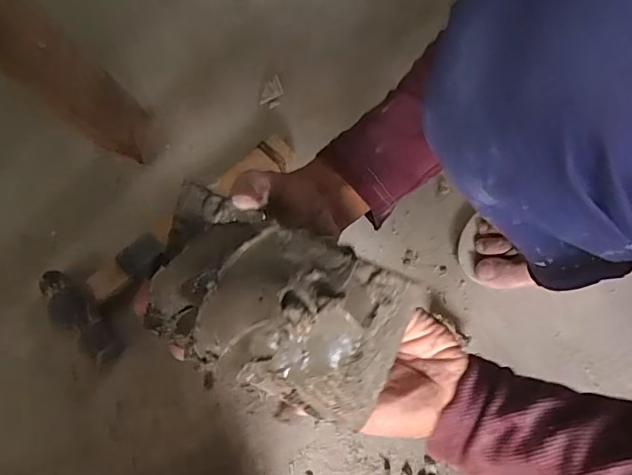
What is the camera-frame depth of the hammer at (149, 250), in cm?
51.6
